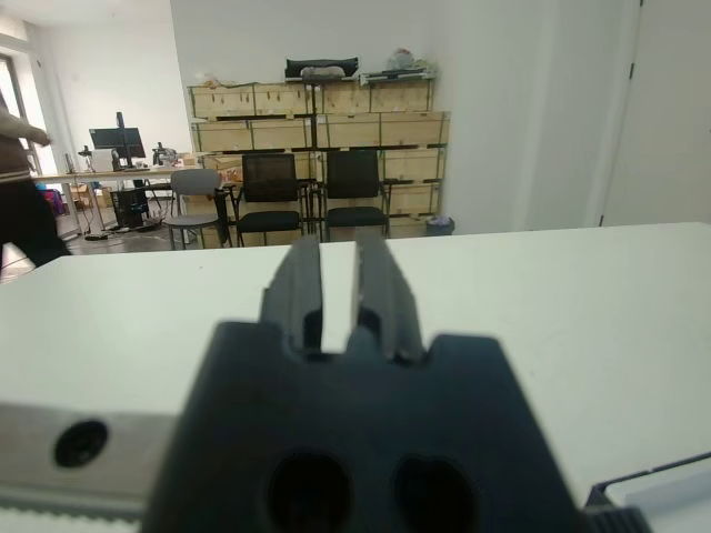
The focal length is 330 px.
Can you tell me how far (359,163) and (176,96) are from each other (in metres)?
2.84

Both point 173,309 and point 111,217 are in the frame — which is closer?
point 173,309

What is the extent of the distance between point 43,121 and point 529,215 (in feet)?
18.18

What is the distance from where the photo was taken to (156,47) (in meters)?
3.84

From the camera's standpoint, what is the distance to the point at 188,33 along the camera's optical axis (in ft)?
8.37

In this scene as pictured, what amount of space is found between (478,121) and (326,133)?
3.800 ft

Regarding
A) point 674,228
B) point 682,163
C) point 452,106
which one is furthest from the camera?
point 452,106

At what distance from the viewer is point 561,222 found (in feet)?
7.44

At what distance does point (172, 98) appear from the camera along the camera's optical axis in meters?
3.99

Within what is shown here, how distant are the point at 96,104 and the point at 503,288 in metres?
5.28

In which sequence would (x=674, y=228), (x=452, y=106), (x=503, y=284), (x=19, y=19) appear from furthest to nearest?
1. (x=19, y=19)
2. (x=452, y=106)
3. (x=674, y=228)
4. (x=503, y=284)

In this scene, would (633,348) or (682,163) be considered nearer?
(633,348)

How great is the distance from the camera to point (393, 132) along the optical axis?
2.64 meters

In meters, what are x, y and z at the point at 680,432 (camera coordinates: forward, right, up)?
(0.223, 0.246, -0.118)

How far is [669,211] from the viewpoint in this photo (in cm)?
169.2

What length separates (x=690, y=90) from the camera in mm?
1530

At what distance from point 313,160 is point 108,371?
262.7 centimetres

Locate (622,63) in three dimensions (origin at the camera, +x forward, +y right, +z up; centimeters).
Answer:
(187.9, 169.5, 121.0)

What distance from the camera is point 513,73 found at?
2120 millimetres

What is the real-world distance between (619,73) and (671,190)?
2.588ft

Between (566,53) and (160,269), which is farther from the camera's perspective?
(566,53)

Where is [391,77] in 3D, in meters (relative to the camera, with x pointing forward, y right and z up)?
(2.499, 0.423, 1.458)

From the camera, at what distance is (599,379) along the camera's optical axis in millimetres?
280
